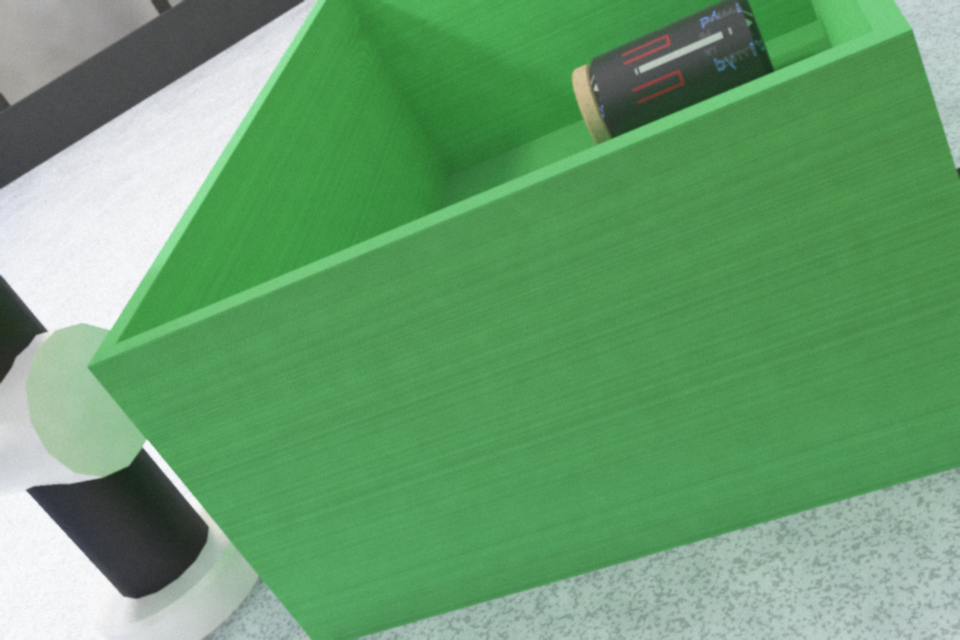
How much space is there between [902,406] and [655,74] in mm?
455

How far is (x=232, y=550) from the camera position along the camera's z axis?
28.61 inches

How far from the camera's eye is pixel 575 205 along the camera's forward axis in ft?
1.593

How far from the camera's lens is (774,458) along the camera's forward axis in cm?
55.3

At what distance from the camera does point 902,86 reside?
444 mm

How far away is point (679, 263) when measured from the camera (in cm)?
49.7

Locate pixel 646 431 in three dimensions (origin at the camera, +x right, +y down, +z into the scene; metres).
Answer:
(0.080, 0.054, 0.550)

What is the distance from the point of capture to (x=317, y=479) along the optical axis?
0.587m

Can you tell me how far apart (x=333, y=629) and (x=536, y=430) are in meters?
0.190

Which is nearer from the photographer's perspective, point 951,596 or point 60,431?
point 951,596

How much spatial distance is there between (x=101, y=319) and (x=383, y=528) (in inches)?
31.58

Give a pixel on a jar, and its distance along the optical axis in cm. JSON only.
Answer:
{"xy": [671, 69], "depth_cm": 91.0}

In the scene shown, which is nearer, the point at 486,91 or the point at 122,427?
the point at 122,427

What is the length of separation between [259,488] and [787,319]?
0.917ft

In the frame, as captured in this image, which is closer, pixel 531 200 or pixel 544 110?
pixel 531 200

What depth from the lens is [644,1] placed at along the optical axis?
3.366 feet

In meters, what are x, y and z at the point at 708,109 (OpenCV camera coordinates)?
(0.092, -0.084, 0.459)

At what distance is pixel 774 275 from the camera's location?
49.6 cm
